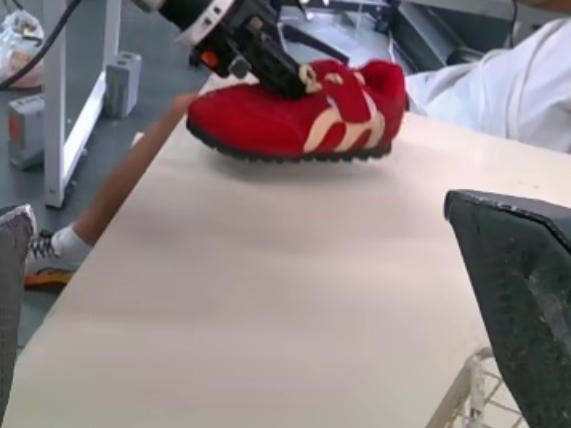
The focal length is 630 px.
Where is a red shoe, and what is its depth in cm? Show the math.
Pixel: (348, 117)
Edges: (190, 110), (404, 110)
Apparent size = 404 - 190 = 214 px
Actual size ~ 16.3 cm
Distance = focal length * actual size / apparent size = 630 * 16.3 / 214 = 48.0 cm
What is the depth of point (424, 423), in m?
0.31
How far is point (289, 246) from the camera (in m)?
0.41
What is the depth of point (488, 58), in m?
1.00
